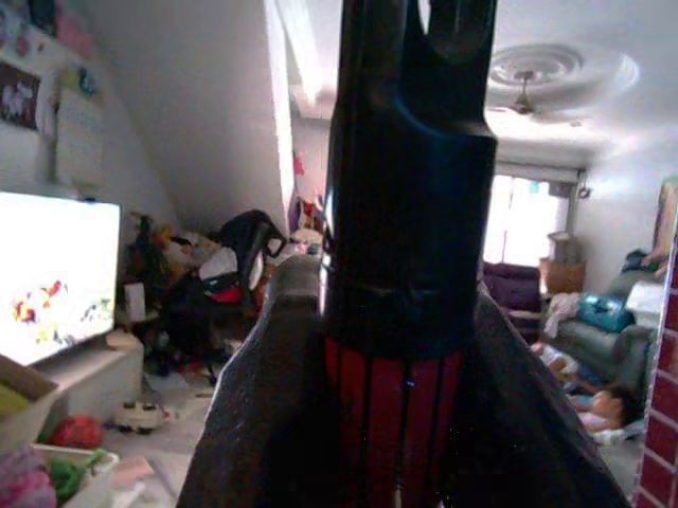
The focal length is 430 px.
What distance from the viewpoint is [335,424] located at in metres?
0.062

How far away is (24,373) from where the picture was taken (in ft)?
3.180

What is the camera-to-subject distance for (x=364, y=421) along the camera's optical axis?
61 mm

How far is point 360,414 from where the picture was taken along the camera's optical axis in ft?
0.199

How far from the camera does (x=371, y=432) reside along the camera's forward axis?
0.201 feet

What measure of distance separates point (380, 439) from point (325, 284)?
24 millimetres

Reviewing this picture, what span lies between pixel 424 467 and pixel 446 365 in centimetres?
1.7

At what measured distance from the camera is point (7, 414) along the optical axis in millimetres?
885

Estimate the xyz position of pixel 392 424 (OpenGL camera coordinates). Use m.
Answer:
(0.007, -0.024, -0.060)

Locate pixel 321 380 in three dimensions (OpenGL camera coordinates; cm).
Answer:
(-0.3, -1.8, -6.1)

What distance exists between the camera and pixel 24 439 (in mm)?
876

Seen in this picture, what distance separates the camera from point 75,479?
861 mm

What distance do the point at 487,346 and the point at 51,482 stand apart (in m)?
1.087

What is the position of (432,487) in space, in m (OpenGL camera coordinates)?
(0.013, -0.035, -0.065)

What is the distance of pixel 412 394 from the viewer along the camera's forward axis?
59 mm
